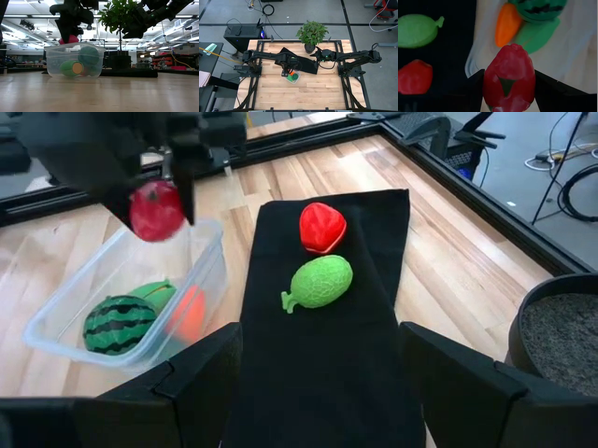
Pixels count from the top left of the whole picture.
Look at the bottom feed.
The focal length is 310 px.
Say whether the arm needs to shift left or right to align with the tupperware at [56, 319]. Left
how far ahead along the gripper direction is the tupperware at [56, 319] 5.6 inches
